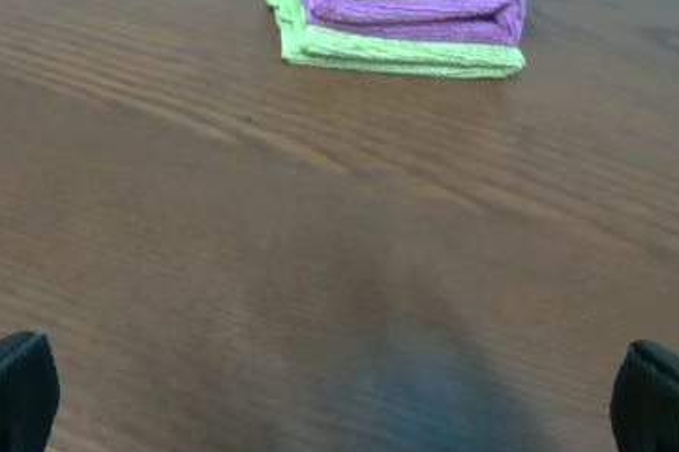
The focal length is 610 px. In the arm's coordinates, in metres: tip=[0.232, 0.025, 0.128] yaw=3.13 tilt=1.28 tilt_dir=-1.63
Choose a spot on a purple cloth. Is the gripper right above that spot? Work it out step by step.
Purple cloth: pixel (404, 2)
Going straight down, the gripper lands: below the picture
Gap right in the picture ≈ 0.058 m
Gap up in the picture ≈ 0.282 m
Picture right, in the arm's axes = (cos(yaw), sin(yaw)) = (cos(3.13), sin(3.13)) = (-1.000, 0.012)
Picture up, in the arm's axes = (-sin(yaw), cos(yaw)) = (-0.012, -1.000)
Move = gap right * picture right + gap up * picture up = 0.058 * (-1.000, 0.012) + 0.282 * (-0.012, -1.000) = (-0.061, -0.281) m
New position = tip + move = (0.232, 0.025) + (-0.061, -0.281) = (0.171, -0.256) m
Distance to move = sqrt((-0.061)^2 + (-0.281)^2) = 0.288 m
Lined up (within 0.02 m)? 0.288 >= 0.02, so no
